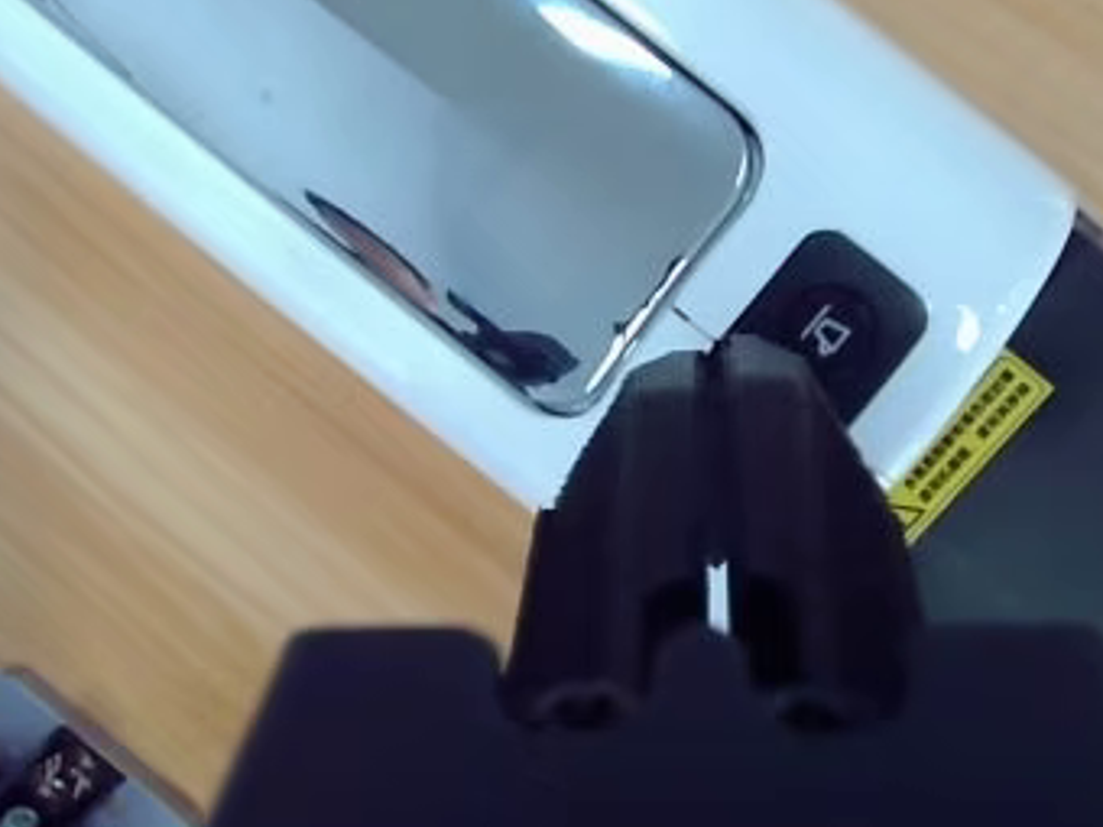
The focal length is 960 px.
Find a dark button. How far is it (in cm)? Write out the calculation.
Location: (835, 306)
Endpoints: (777, 275), (894, 368)
Size in pixels = sqrt((894 - 777)^2 + (368 - 275)^2) = 149 px
Physical size ≈ 2.1 cm
Distance = focal length * physical size / size in pixels = 960 * 2.1 / 149 = 13.5 cm
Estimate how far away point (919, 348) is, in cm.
13.4
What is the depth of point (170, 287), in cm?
37.8
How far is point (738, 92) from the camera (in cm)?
13.3
